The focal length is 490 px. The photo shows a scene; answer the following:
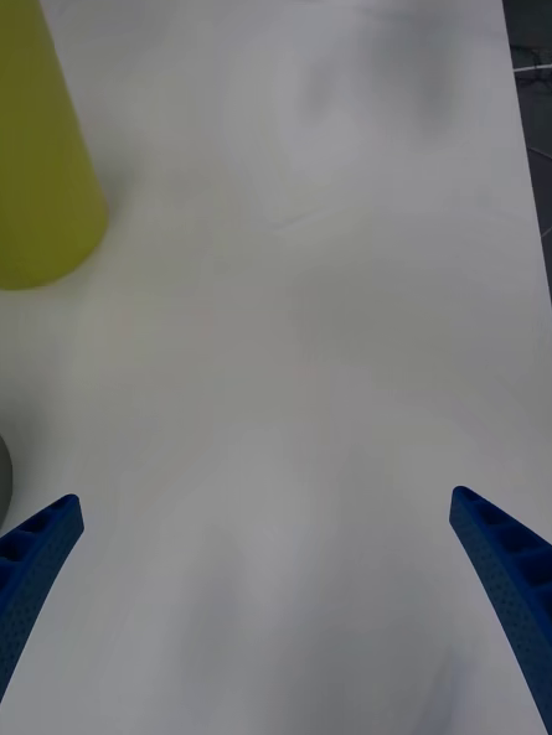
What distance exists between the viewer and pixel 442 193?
49.7cm

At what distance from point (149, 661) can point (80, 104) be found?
593 millimetres

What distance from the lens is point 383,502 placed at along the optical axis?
0.362 m

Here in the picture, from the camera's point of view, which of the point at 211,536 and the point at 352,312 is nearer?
the point at 211,536

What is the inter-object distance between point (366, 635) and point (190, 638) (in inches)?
4.65

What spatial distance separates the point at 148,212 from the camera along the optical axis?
0.497 m

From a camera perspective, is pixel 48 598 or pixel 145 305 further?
pixel 145 305

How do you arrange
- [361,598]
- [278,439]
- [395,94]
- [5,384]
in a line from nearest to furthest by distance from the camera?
[361,598], [278,439], [5,384], [395,94]

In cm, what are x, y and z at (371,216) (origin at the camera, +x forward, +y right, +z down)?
(48.6, 9.5, -15.1)

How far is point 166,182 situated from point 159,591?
397 mm

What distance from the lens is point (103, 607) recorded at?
13.21 inches

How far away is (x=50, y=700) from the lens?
0.312m

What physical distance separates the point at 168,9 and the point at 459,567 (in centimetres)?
76.3

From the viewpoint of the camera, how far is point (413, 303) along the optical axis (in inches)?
17.30

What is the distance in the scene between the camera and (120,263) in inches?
18.50

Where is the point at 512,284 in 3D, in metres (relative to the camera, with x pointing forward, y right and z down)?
(0.446, 0.217, -0.076)

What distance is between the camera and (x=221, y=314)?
0.440m

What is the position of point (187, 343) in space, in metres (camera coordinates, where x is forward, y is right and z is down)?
(0.428, -0.077, -0.021)

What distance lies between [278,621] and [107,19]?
0.765m

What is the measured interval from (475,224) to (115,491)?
16.14 inches

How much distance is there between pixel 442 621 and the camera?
32.7cm

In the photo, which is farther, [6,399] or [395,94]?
[395,94]

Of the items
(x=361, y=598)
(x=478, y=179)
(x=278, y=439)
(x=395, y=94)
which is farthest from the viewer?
(x=395, y=94)
